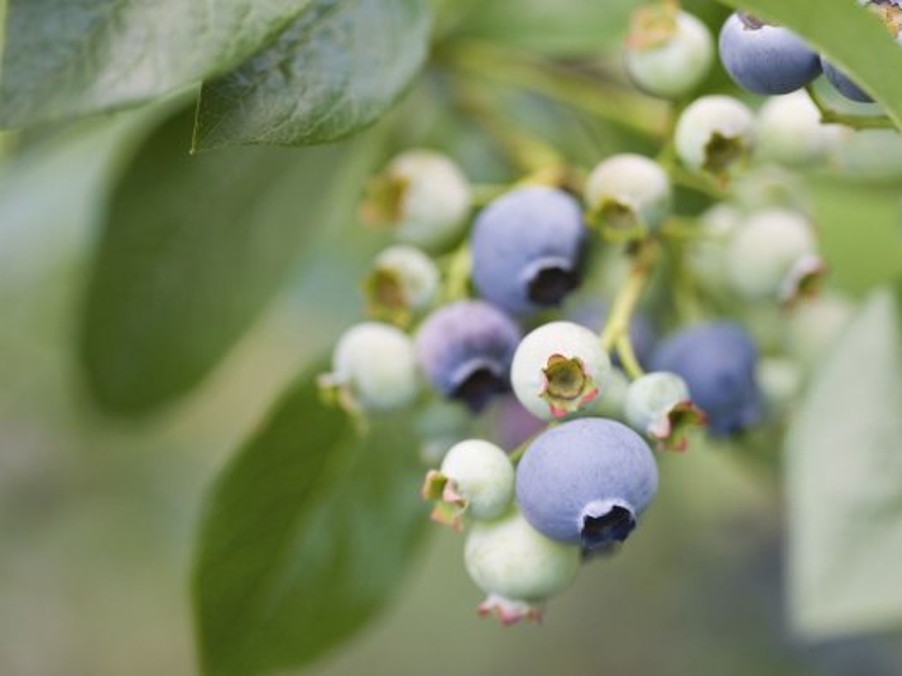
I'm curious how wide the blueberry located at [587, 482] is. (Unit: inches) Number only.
0.5
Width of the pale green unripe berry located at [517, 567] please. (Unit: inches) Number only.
0.4
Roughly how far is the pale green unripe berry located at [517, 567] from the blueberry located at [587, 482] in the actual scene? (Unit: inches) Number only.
0.6
